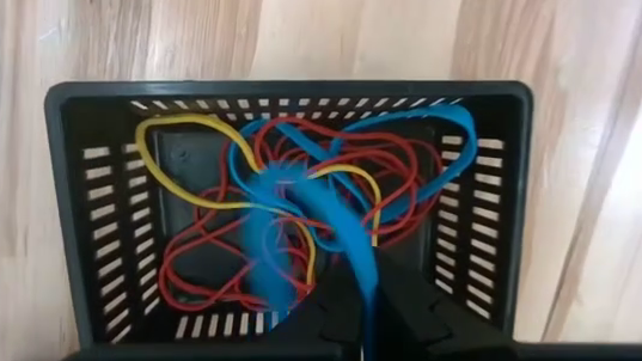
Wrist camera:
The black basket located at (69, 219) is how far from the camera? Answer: 121 mm
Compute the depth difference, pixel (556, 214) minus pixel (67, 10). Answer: 41 mm
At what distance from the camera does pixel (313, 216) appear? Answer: 172 mm
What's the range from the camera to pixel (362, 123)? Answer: 161 mm
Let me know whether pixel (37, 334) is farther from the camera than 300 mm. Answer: no
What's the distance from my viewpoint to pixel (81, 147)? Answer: 125 mm
